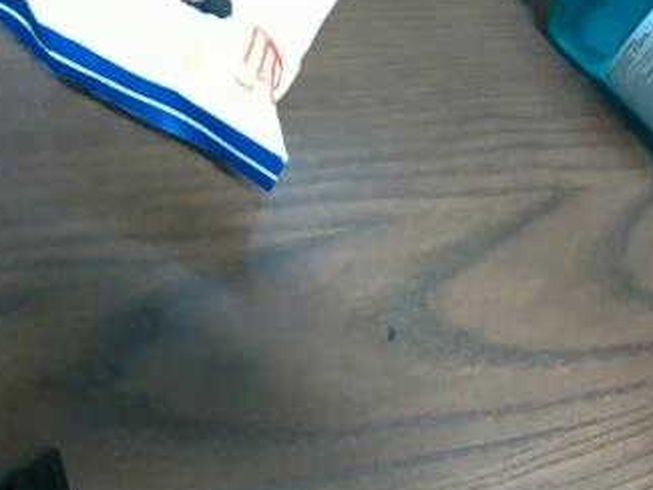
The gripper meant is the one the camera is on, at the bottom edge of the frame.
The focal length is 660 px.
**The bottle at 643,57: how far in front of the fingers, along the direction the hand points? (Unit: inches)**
8.8 inches

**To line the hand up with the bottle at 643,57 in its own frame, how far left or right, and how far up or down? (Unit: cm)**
Right 11.7 centimetres / up 2.5 centimetres

